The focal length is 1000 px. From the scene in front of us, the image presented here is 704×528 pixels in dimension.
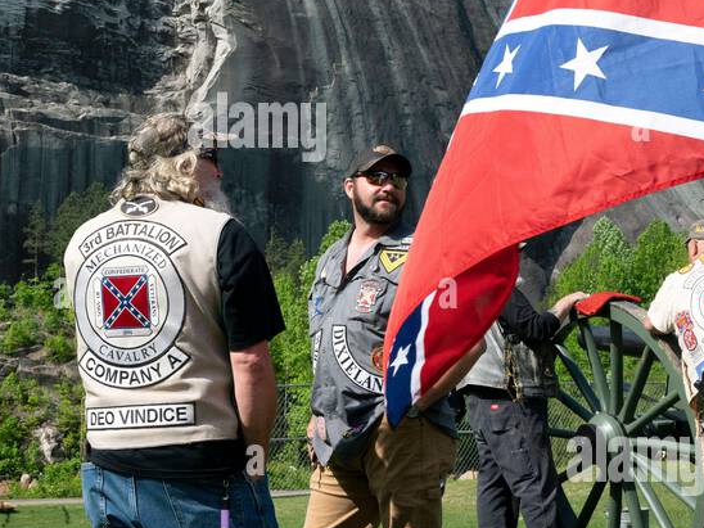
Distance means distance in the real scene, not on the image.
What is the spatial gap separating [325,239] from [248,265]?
41.0 m

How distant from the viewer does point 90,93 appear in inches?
1786

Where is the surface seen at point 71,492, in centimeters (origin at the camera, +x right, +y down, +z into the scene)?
(-625, 506, 2211)

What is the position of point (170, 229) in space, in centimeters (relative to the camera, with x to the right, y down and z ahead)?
(-50, -10, 270)

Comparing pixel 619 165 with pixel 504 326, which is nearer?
pixel 619 165

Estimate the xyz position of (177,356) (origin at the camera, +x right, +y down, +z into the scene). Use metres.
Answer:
(-0.46, 0.24, 2.64)

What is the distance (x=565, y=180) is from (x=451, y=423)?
108cm

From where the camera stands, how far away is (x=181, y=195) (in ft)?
9.20

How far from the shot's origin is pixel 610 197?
2790 mm

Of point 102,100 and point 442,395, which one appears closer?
point 442,395

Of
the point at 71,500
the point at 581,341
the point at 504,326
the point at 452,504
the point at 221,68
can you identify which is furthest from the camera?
the point at 221,68

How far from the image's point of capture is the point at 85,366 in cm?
276

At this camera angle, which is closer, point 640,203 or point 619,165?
point 619,165

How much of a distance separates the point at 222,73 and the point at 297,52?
3.68 m

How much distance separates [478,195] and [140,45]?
46281 millimetres

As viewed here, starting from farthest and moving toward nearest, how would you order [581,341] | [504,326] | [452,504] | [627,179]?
[452,504] → [581,341] → [504,326] → [627,179]

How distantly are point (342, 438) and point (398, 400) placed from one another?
42cm

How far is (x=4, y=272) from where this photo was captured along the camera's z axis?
41124 mm

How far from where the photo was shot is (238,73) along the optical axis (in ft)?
147

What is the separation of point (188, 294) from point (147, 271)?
0.13 metres

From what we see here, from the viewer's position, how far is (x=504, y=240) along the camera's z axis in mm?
2917

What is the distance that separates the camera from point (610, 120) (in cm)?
290

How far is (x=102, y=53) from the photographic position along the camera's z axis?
1816 inches
